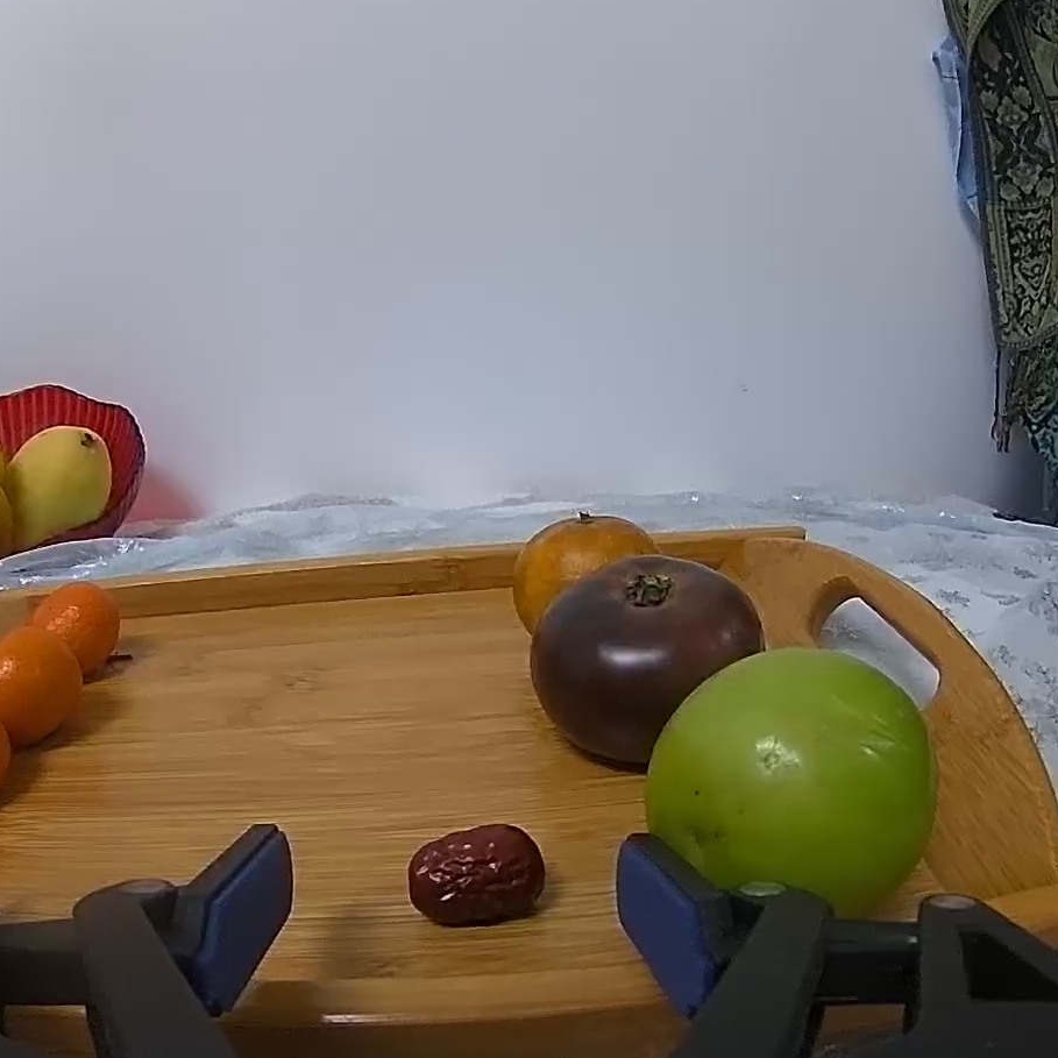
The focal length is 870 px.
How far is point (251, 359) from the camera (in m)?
0.669
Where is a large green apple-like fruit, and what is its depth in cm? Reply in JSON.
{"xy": [793, 773], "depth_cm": 14.2}
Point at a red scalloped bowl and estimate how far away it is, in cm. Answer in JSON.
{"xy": [30, 410], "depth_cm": 63.0}
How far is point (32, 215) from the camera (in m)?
0.623
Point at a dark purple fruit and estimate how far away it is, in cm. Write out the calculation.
Pixel: (631, 636)
Edge pixels: (556, 725), (712, 569)
Size in pixels = √((712 − 556)² + (725 − 569)²) = 221 px
True size ≈ 6.1 cm
Distance from the camera = focal length × true size / size in pixels = 870 × 6.1 / 221 = 24.0 cm
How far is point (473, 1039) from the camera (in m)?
0.138
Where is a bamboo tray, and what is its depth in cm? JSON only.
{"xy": [353, 704], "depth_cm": 28.2}
